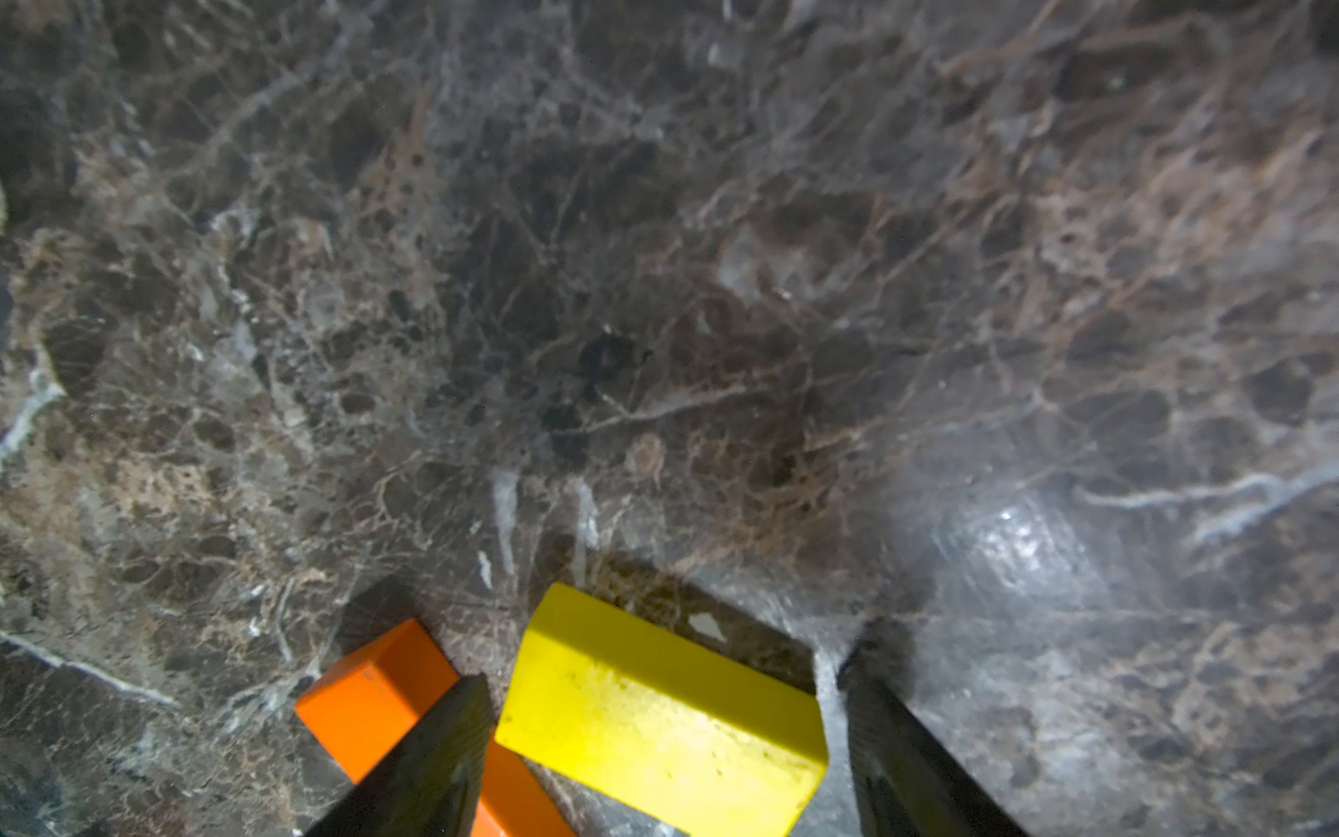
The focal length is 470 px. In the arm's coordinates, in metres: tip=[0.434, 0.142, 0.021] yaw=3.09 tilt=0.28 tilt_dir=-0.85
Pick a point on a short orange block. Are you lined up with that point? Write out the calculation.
Short orange block: at (365, 704)
Where the gripper would land: (665, 698)
Gap right in the picture ≈ -0.065 m
Gap up in the picture ≈ -0.006 m
Picture right, in the arm's axes = (cos(yaw), sin(yaw)) = (cos(3.09), sin(3.09)) = (-0.999, 0.052)
Picture up, in the arm's axes = (-sin(yaw), cos(yaw)) = (-0.052, -0.999)
Move = gap right × picture right + gap up × picture up = -0.065 × (-0.999, 0.052) + (-0.006) × (-0.052, -0.999) = (0.065, 0.003) m
Target = tip + move = (0.434, 0.142) + (0.065, 0.003) = (0.499, 0.145) m
Distance to move = √(0.065² + 0.003²) = 0.065 m
Lined up (within 0.02 m)? 0.065 ≥ 0.02, so no
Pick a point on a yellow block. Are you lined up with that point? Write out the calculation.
Yellow block: at (690, 736)
Where the gripper would land: (665, 698)
Gap right in the picture ≈ 0.006 m
Gap up in the picture ≈ -0.001 m
Picture right, in the arm's axes = (cos(yaw), sin(yaw)) = (cos(3.09), sin(3.09)) = (-0.999, 0.052)
Picture up, in the arm's axes = (-sin(yaw), cos(yaw)) = (-0.052, -0.999)
Move = gap right × picture right + gap up × picture up = 0.006 × (-0.999, 0.052) + (-0.001) × (-0.052, -0.999) = (-0.006, 0.001) m
Target = tip + move = (0.434, 0.142) + (-0.006, 0.001) = (0.428, 0.143) m
Distance to move = √((-0.006)² + 0.001²) = 0.006 m
Lined up (within 0.02 m)? 0.006 < 0.02, so yes
